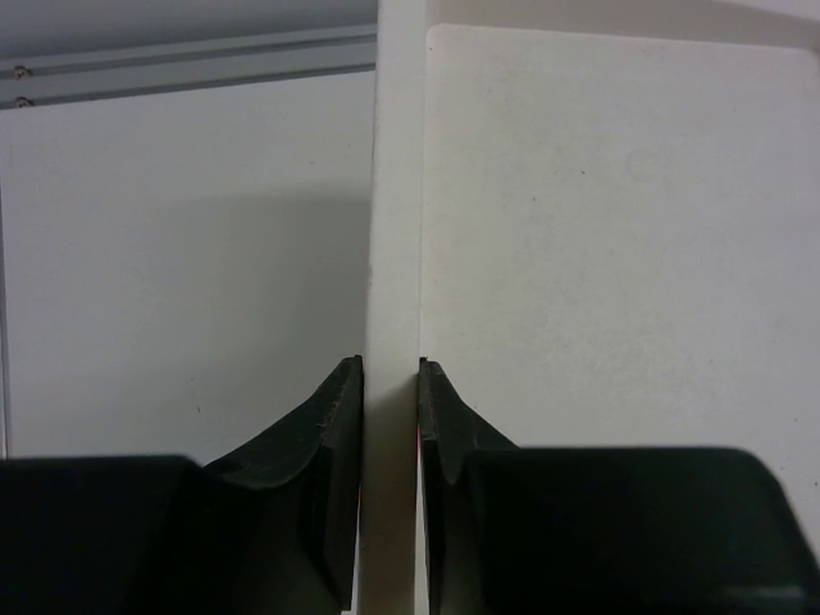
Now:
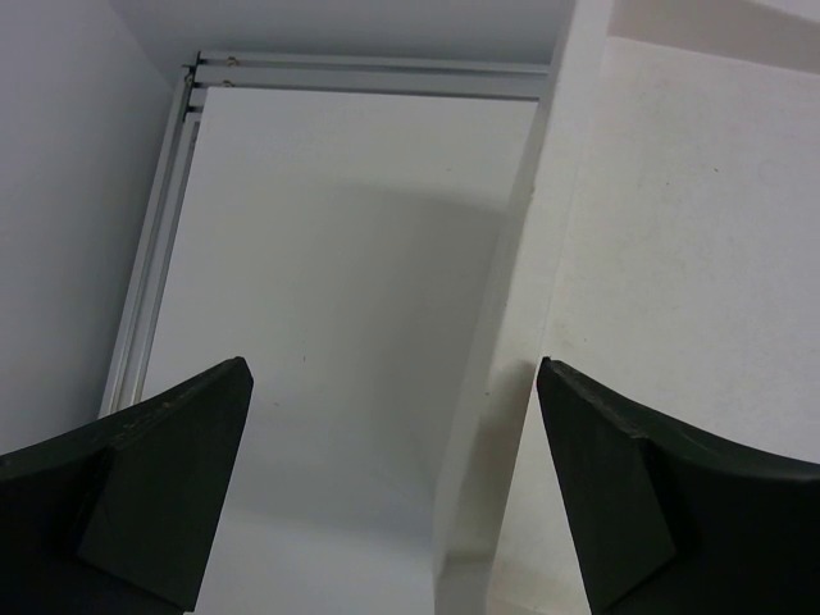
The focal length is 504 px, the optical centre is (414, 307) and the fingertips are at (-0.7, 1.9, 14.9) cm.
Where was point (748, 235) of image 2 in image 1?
[629, 242]
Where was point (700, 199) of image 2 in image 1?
[571, 210]
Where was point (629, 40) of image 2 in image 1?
[462, 26]
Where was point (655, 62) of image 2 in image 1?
[496, 49]
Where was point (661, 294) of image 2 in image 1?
[548, 332]
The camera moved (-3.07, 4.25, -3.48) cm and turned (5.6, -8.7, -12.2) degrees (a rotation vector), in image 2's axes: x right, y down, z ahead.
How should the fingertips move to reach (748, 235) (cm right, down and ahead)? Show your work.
Same point in image 1: (629, 242)
Lens distortion: small
Corrected for the turn = (629, 242) rotated by (-5.6, 8.7, 12.2) degrees = (730, 347)
Disparity in y = 347 - 235 = 112 px
Pixels from centre = 347 - 307 = 40 px
Depth = (focal length · move down - pixels from centre · move ahead) / disparity = (504 · 4.25 - 40 · (-3.48)) / 112 = (2142 - (-139.2)) / 112 = 2281.2 / 112 = 20.4 cm
Right of the camera ≈ 13.7 cm
Down from the camera ≈ -3.0 cm
Offset = (right, down, depth) - fingertips = (13.7, -3.0, 20.4) - (-0.7, 1.9, 14.9) = (14.4, -4.9, 5.5) cm
Would closing now pinch that exact spot? no
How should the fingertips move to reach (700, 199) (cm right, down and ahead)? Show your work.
Same point in image 1: (571, 210)
Lens distortion: small
Corrected for the turn = (571, 210) rotated by (-5.6, 8.7, 12.2) degrees = (670, 301)
Disparity in y = 301 - 199 = 102 px
Pixels from centre = 301 - 307 = -6 px
Depth = (focal length · move down - pixels from centre · move ahead) / disparity = (504 · 4.25 - (-6) · (-3.48)) / 102 = (2142 - 20.88) / 102 = 2121.12 / 102 = 20.8 cm
Right of the camera = (x - centre x) · depth / focal length = (700 - 414) · 20.8 / 504 = 11.8 cm
Down from the camera = (y - centre y) · depth / focal length = (199 - 307) · 20.8 / 504 = -4.5 cm
Offset = (right, down, depth) - fingertips = (11.8, -4.5, 20.8) - (-0.7, 1.9, 14.9) = (12.5, -6.4, 5.9) cm
Would closing now pinch that exact spot? no
